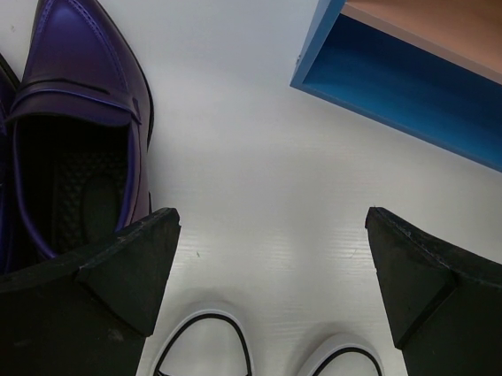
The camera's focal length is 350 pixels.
Which direction in the image, down or up, should the purple shoe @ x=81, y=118 be moved toward the sneaker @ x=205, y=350?
Down.

To reach the sneaker, does the purple shoe need to go left or right, judging by the image?
Right.

do the fingertips overshoot the purple shoe when the gripper goes 8 cm forward? (yes/no)
No.

